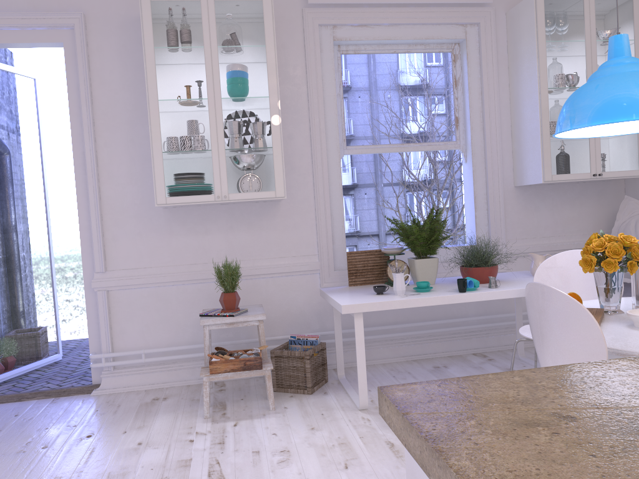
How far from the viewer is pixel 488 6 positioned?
13.6ft

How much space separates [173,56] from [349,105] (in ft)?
4.44

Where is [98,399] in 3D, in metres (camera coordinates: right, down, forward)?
(-1.46, 1.05, 3.64)

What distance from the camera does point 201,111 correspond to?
3.46 m

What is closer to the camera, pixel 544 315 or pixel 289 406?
pixel 544 315

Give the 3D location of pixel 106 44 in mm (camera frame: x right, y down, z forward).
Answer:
(-1436, -1314, 3729)

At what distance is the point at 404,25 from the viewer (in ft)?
13.4

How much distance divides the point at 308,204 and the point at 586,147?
2.00m

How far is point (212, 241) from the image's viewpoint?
389 centimetres

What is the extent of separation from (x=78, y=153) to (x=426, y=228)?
239 cm

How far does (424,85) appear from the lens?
4.25 m

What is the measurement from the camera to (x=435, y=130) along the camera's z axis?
4280 millimetres

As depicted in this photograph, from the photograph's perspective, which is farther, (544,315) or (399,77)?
(399,77)

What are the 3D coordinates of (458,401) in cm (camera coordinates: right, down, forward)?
(20, 23, 80)

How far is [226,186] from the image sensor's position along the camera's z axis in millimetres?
3503

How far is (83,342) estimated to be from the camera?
551 cm

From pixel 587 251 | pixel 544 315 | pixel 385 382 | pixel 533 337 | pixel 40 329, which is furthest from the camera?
pixel 40 329

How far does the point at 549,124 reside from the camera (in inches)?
151

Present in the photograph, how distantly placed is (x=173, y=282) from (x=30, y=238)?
1.49 meters

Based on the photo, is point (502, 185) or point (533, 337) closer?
point (533, 337)

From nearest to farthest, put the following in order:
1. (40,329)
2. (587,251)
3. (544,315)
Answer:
(544,315) → (587,251) → (40,329)

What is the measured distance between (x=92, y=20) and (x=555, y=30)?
3162 millimetres

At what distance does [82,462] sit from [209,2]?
2.71 metres
